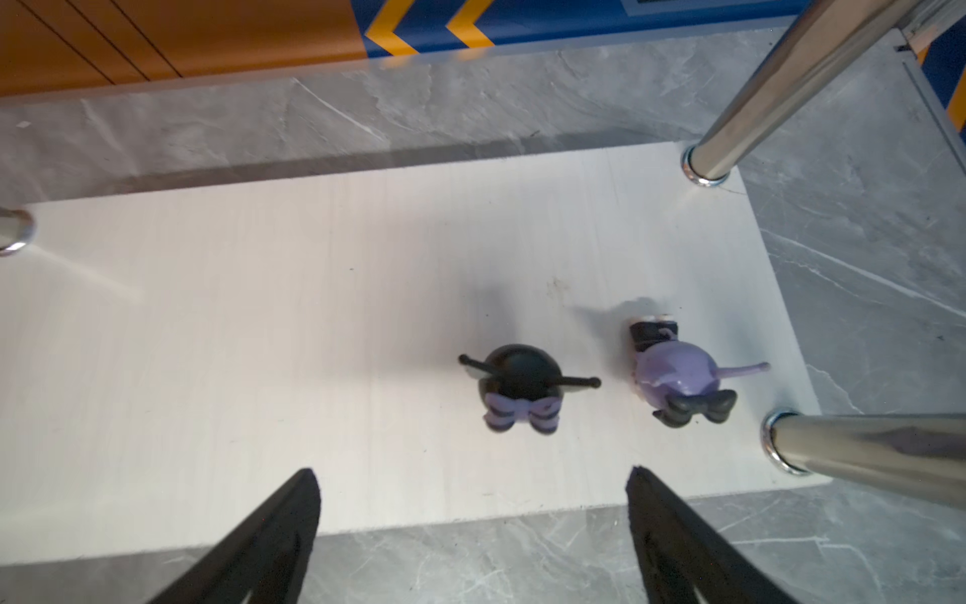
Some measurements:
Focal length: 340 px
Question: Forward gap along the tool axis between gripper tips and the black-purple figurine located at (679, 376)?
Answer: 0.059 m

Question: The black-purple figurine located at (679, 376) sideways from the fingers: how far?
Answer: 0.092 m to the right

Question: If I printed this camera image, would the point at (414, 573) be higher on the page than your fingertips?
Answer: no

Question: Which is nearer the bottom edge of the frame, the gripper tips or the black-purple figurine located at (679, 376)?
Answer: the gripper tips

